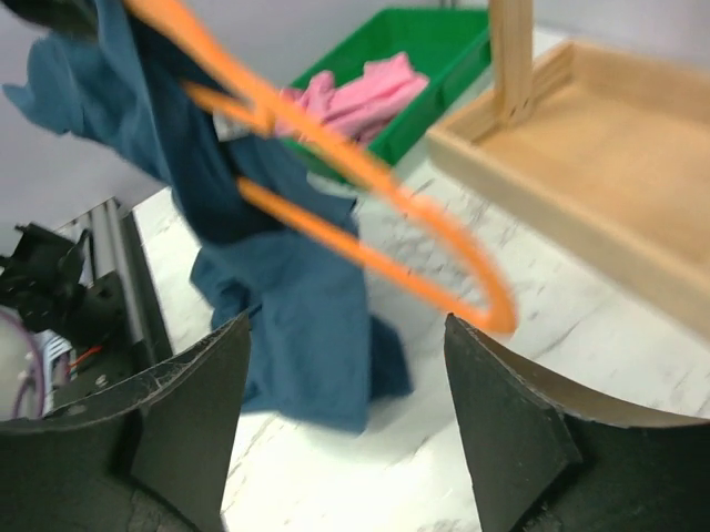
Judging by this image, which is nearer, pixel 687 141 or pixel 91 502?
pixel 91 502

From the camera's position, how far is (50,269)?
1.435 feet

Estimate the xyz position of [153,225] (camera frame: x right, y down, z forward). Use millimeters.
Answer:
(-308, -64, 667)

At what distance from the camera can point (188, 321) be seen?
0.515m

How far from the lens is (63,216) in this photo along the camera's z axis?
740 millimetres

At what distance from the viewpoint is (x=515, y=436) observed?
0.083m

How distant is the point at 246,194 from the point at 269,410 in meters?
0.226

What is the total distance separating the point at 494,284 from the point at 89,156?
2.453ft

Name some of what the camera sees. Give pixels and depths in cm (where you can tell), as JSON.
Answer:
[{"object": "hanger", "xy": [379, 175]}, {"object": "green bin", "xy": [427, 61], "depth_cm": 72.2}, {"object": "pink garment", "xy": [355, 93], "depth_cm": 65.1}]

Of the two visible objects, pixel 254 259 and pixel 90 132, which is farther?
pixel 90 132

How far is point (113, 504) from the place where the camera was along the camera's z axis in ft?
0.211

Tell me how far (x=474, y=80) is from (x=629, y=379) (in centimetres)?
48.2

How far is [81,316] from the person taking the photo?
48.3 centimetres

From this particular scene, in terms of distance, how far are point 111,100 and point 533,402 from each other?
12.31 inches

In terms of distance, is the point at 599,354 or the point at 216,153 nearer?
the point at 216,153

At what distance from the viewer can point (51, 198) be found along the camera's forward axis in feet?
2.341

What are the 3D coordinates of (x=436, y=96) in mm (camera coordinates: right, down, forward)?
(112, -229, 582)

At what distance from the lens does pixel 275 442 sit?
1.267 feet
